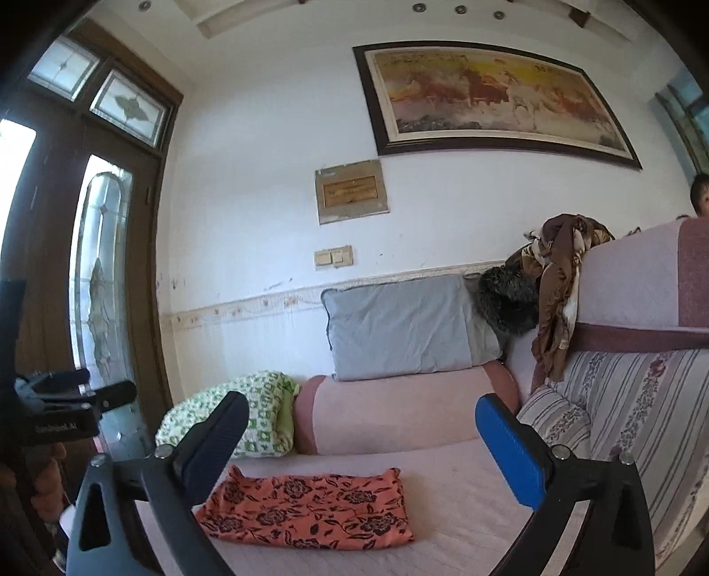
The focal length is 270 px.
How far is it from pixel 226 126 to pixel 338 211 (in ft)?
3.44

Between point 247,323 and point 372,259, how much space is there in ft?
2.26

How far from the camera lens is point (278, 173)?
1.27 meters

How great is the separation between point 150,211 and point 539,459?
6.256 ft

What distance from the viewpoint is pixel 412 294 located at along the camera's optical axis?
3.514 ft

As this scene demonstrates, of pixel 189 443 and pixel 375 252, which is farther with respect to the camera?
pixel 375 252

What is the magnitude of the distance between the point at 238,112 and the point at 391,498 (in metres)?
2.08

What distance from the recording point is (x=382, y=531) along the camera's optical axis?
399mm

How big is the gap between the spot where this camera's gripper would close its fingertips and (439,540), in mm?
506

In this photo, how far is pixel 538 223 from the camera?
1.09 metres

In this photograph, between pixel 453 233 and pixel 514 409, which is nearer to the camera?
pixel 514 409

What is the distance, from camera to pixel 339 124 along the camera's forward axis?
1224 millimetres

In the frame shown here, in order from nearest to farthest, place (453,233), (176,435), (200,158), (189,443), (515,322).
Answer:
(189,443)
(176,435)
(515,322)
(453,233)
(200,158)

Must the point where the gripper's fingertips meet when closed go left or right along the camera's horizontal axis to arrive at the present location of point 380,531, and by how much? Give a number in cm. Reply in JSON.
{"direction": "right", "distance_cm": 4.2}

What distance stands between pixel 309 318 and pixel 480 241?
862 mm

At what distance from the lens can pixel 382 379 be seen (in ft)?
3.31

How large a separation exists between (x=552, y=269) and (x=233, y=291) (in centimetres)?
139.5

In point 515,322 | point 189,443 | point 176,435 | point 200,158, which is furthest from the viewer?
point 200,158

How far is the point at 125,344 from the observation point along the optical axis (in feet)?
3.35

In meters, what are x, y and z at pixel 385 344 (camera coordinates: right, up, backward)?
(0.104, -0.124, -1.037)

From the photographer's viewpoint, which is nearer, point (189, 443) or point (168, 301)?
point (189, 443)

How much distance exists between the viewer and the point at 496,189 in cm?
112.3

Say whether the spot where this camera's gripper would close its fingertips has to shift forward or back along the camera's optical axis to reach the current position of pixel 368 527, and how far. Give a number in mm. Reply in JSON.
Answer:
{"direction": "forward", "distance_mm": 288}

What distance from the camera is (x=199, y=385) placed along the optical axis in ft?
4.41

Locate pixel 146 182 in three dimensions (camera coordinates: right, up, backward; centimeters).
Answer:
(-132.4, 81.3, -118.0)

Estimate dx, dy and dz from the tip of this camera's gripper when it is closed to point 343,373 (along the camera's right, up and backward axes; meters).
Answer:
(-0.059, -0.202, -0.919)

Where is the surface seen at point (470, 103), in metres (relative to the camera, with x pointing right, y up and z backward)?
(0.643, 1.194, -1.119)
